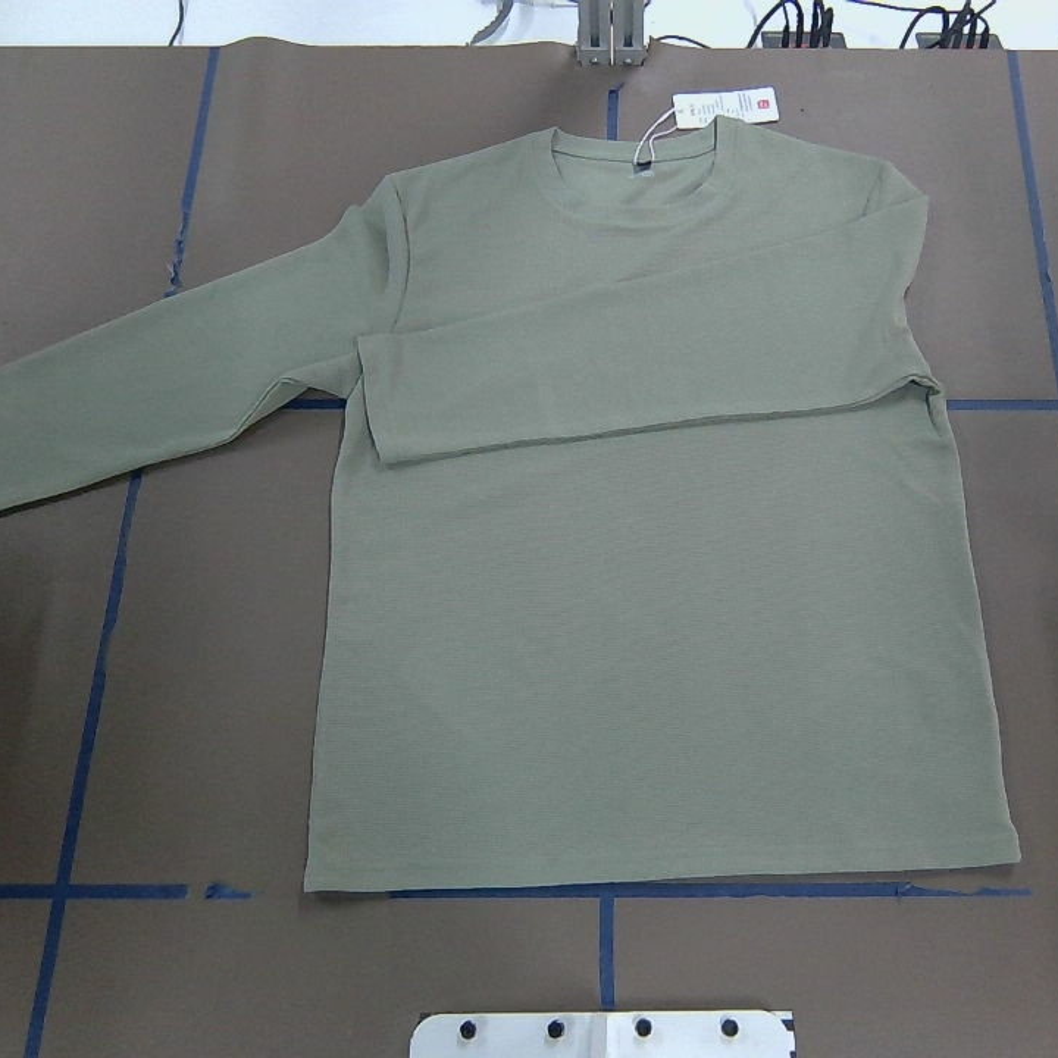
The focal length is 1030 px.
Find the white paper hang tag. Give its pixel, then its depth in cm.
(753, 103), 101.8 cm
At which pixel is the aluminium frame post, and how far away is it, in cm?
(607, 33), 98.9 cm
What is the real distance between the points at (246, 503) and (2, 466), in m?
0.211
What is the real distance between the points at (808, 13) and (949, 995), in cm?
98.3
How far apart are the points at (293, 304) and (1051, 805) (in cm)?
76.6
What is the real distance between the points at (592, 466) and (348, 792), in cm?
32.6
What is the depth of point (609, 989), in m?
0.735
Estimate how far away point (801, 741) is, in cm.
79.4
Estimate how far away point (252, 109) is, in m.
0.995
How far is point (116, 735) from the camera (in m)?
0.793
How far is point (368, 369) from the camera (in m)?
0.893
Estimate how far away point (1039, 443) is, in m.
0.893
